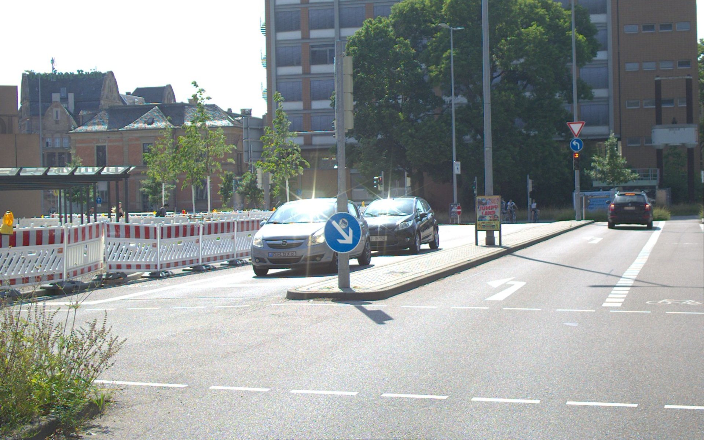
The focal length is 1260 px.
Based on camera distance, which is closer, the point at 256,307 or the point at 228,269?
the point at 256,307

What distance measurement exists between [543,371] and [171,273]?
15.4 m

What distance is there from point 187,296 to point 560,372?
10019 mm

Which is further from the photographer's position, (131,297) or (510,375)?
(131,297)

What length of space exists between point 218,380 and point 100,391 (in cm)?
165

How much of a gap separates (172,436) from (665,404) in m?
3.72

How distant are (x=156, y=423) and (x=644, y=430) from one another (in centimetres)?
323

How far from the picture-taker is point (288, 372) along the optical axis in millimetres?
10935

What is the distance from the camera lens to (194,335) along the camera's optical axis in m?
13.6

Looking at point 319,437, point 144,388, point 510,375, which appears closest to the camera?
point 319,437

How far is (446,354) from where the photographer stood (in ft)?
39.4

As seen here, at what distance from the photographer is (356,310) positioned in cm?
1629

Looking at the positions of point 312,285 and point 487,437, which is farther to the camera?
point 312,285

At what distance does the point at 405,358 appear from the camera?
38.5 feet

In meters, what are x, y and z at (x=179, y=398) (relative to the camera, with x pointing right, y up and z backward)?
(-1.28, -1.37, -9.46)

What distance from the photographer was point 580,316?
1558 centimetres

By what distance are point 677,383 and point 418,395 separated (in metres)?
2.18

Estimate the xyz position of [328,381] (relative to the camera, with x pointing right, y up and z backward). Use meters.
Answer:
(-0.17, -1.35, -10.28)

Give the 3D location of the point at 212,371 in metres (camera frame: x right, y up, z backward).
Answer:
(-1.19, -1.35, -10.90)

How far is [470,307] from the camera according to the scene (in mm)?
16726

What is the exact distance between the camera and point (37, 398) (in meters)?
8.33

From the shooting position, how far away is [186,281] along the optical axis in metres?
23.6

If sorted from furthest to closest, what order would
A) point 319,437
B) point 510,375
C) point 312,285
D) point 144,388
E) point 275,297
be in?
1. point 312,285
2. point 275,297
3. point 510,375
4. point 144,388
5. point 319,437
